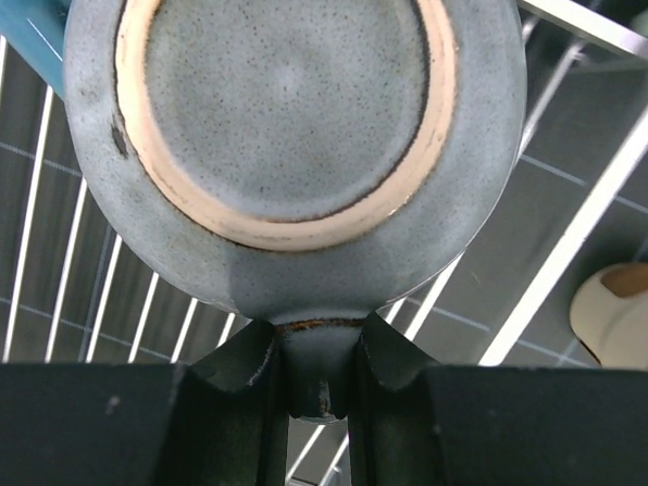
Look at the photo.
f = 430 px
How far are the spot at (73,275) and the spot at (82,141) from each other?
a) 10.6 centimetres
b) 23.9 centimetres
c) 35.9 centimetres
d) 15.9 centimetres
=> b) 23.9 centimetres
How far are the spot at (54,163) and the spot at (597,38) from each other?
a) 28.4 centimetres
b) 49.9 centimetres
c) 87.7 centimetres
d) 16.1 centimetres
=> a) 28.4 centimetres
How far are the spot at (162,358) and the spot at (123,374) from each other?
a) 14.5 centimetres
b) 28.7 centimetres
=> b) 28.7 centimetres
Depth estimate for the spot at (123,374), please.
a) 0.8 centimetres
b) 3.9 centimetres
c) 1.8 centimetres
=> b) 3.9 centimetres
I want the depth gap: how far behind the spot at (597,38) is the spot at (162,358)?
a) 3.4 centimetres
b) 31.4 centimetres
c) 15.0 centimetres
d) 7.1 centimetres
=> c) 15.0 centimetres
